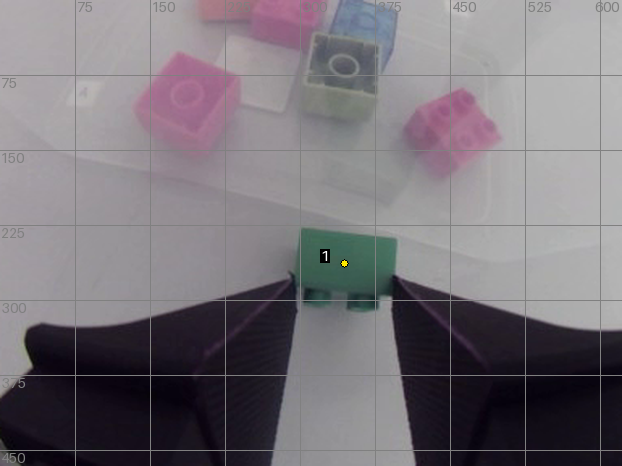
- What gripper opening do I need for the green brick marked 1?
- 0.019 m or so.
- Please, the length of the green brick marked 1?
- 0.031 m or so.
